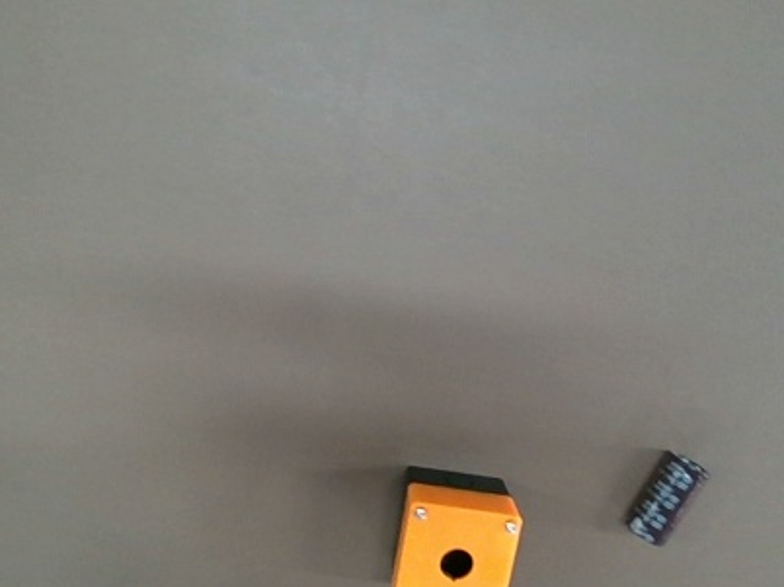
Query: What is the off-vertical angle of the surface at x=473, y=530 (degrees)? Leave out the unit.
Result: 88
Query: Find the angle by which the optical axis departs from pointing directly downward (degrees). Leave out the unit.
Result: 9
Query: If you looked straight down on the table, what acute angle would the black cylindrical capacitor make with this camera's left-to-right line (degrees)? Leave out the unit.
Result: 61
